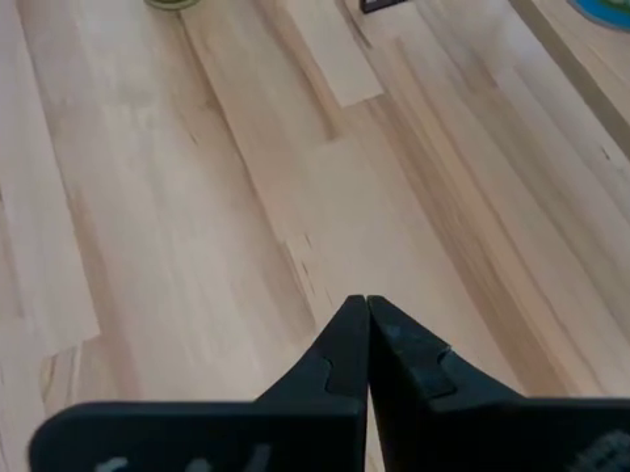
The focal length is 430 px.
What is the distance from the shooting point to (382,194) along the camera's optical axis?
0.34m

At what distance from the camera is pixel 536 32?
0.22m

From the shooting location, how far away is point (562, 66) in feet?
0.69

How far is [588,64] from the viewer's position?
0.645 ft

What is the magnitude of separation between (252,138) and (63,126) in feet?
0.52

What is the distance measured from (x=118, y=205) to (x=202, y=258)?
0.08 m

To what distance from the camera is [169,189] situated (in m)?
0.34

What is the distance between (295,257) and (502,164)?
18.4cm

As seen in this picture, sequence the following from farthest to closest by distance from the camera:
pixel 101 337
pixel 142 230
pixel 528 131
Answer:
pixel 528 131 > pixel 142 230 > pixel 101 337

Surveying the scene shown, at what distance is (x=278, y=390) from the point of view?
6.1 cm

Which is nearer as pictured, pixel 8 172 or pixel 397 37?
pixel 8 172

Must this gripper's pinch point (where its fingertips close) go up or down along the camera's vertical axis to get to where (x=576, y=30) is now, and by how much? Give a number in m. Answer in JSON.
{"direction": "up", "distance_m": 0.120}

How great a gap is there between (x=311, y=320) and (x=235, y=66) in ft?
0.77

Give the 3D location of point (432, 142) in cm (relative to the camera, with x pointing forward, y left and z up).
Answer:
(35.1, -9.7, 7.7)

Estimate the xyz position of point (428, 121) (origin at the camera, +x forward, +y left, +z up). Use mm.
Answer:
(358, -96, 97)

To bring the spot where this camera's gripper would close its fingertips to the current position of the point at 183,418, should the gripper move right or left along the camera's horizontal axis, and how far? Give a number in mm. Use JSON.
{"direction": "left", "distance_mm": 26}

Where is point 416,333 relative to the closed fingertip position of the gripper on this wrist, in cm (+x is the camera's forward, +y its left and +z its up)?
(-2.7, -0.5, 0.1)

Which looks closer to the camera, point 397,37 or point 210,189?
point 210,189

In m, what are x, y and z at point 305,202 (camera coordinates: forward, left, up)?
(0.333, 0.007, 0.026)

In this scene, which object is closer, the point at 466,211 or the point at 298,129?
the point at 466,211

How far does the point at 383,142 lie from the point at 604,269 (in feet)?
0.64

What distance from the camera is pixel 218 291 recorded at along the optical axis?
0.31 m

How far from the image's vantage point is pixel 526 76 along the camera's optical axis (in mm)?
374

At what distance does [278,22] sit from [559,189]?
0.29 m

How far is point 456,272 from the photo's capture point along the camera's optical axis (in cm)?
31.2

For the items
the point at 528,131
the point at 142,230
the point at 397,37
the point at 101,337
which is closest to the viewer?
the point at 101,337

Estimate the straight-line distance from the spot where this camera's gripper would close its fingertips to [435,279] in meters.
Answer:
0.21
